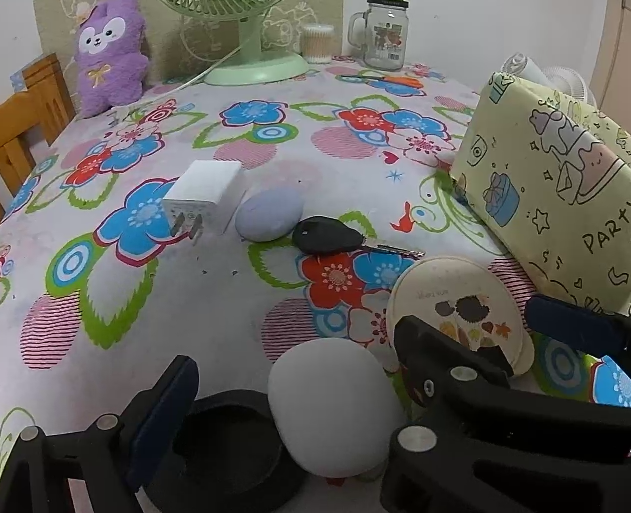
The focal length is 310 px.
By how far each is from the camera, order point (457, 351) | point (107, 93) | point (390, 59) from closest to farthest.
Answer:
point (457, 351), point (107, 93), point (390, 59)

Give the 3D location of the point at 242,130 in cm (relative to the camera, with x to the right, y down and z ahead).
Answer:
(-6.9, -12.3, 27.5)

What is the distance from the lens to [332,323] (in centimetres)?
14.1

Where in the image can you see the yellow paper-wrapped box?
(574,206)

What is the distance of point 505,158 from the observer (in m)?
0.15

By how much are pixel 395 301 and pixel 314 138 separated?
0.18 meters

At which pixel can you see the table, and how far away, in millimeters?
(214,306), 145 millimeters

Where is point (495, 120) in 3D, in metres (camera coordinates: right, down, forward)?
(0.109, -0.084, 0.150)

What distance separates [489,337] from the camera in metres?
0.13

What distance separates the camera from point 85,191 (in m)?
0.22

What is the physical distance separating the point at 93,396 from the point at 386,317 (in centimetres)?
14.7

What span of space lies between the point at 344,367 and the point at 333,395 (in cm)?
1.2

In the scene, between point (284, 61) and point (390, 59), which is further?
point (390, 59)

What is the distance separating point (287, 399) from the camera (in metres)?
0.10

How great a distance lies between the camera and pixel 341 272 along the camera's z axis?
6.34 inches

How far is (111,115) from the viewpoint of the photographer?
1.173 feet

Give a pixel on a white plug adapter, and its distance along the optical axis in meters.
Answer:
(204, 199), 0.164 meters

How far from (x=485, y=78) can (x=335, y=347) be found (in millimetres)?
900

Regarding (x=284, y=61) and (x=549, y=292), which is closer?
(x=549, y=292)

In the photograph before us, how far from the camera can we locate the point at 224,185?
6.83 inches
